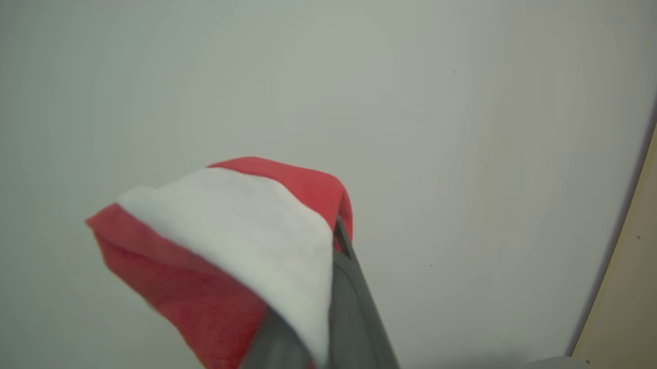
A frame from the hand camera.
Input: Report the depth value at point (130, 49). Use cm.
Output: 29.9 cm
Input: Compute the norm of the vector from point (470, 157) to point (505, 311). Use cm.
Output: 34.6 cm
Input: distance camera point (470, 157)
Use cm.
Output: 41.6 cm
Input: Estimate, in the real 3D scene, the distance from point (463, 273) to point (130, 49). Use cm.
Output: 62.2 cm
